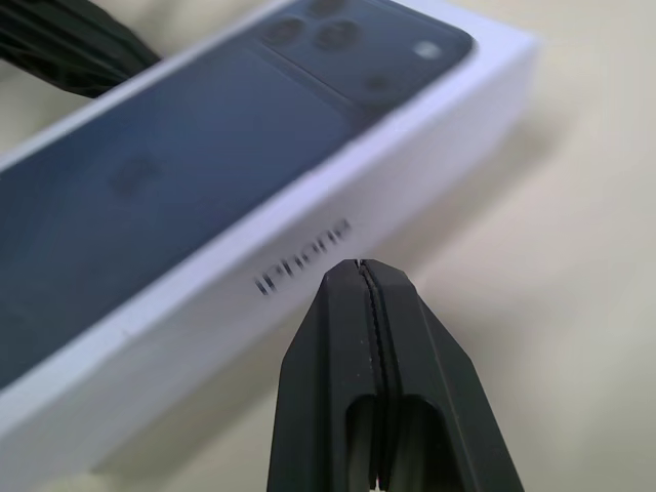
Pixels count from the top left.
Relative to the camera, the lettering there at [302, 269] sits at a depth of 9.7cm.
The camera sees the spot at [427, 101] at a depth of 9.8cm.
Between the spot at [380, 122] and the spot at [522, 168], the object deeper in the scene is the spot at [522, 168].
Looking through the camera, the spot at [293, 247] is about 9.2cm away.
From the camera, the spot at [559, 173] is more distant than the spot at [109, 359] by 3.7cm.
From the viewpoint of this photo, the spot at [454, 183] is 12.1cm away.
